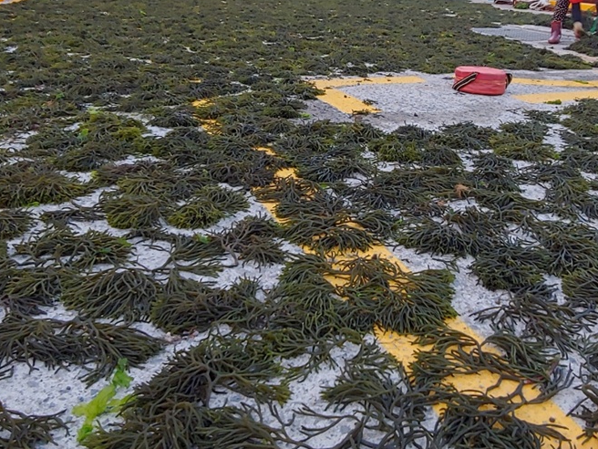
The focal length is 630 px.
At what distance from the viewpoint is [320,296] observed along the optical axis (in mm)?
1933

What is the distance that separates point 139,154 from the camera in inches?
123

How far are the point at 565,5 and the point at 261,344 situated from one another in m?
7.38

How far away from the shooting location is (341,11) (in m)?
9.89

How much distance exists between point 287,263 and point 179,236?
17.3 inches

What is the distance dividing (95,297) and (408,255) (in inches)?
40.4

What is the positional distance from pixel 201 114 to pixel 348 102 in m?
1.01

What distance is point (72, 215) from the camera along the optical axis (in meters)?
2.47

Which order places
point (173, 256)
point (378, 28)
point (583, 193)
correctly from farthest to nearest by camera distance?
1. point (378, 28)
2. point (583, 193)
3. point (173, 256)

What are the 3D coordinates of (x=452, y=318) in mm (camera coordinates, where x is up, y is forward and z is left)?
(-273, 1881, -460)

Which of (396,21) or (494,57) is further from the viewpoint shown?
(396,21)

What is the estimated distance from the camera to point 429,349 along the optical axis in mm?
1742

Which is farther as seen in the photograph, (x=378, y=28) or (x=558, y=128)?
(x=378, y=28)

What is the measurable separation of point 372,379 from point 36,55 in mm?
4715

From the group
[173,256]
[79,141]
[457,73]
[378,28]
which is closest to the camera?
[173,256]

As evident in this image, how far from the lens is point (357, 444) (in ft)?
4.67

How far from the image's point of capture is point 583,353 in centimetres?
171

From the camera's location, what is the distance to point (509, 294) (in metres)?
1.98

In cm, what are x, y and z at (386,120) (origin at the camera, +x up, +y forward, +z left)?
(65, 378, -54)

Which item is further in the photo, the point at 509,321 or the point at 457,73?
the point at 457,73

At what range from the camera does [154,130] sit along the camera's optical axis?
350 centimetres

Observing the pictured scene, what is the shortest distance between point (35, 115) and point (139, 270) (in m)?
2.00

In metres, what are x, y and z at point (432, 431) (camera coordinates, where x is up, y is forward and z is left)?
(-0.46, 1.48, -0.31)
